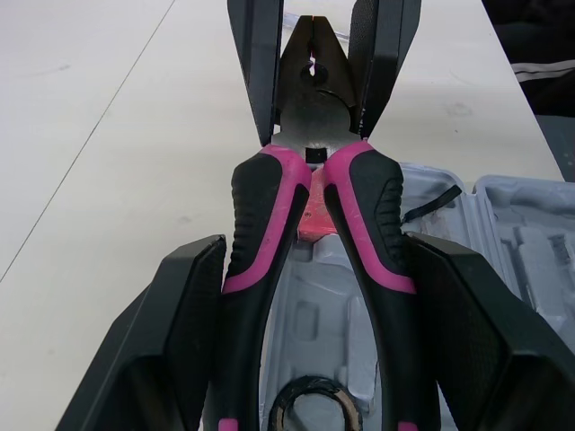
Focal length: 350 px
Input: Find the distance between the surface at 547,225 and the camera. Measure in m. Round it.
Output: 0.25
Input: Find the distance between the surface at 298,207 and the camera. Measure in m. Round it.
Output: 0.09
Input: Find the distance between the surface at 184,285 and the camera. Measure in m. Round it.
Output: 0.07
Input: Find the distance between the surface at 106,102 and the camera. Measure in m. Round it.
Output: 0.36
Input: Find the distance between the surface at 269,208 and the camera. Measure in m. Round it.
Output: 0.09
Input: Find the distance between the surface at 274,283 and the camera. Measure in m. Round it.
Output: 0.08
